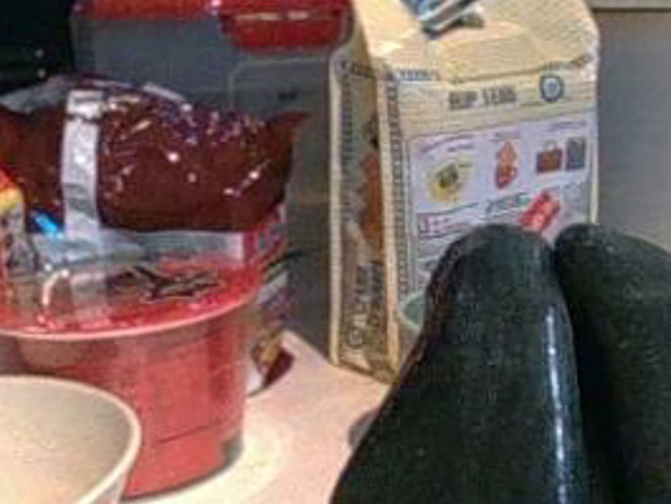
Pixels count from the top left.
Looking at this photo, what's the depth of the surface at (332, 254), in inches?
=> ~24.4 inches
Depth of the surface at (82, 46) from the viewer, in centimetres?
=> ~65.8 centimetres
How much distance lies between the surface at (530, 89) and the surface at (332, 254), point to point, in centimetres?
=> ~15.4 centimetres
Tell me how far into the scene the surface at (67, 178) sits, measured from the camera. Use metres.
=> ~0.568 metres
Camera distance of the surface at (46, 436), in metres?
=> ~0.438 metres
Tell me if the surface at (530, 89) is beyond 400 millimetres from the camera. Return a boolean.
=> True
